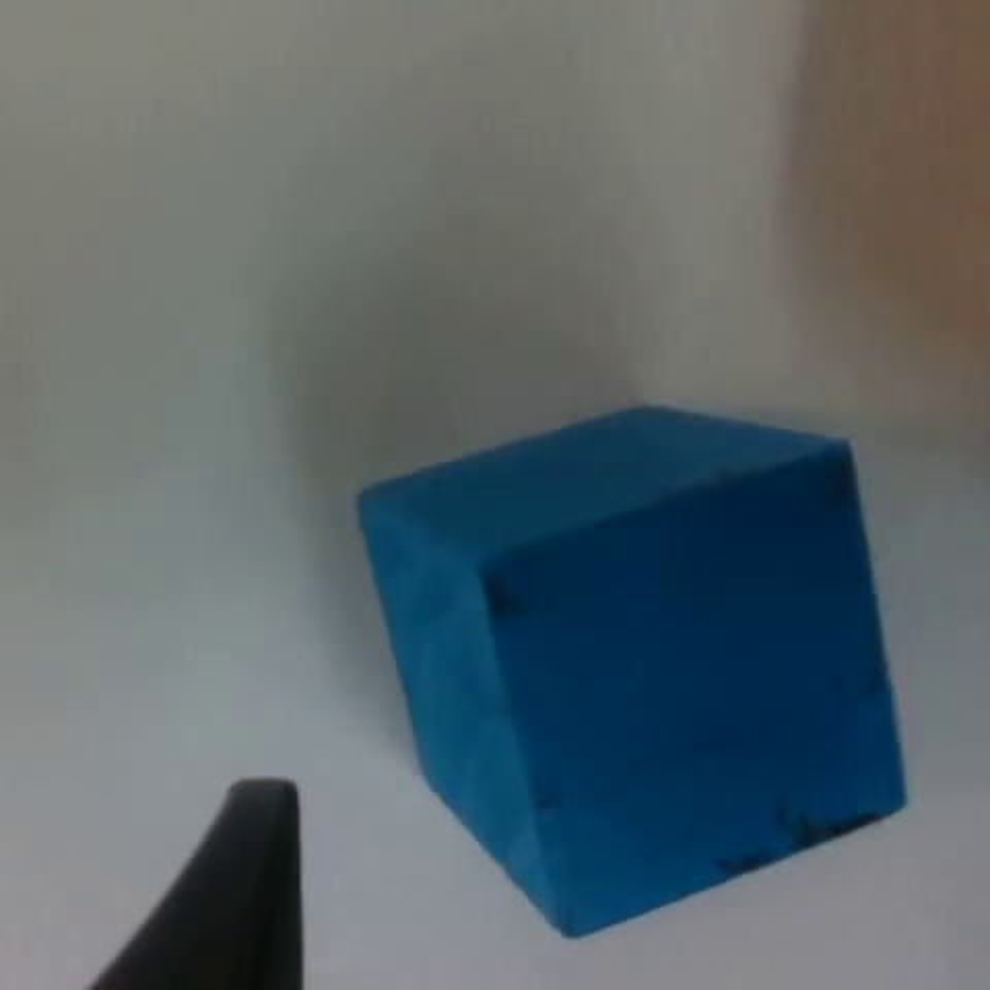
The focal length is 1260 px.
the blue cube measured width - 7 cm.
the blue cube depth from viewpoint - 15 cm.
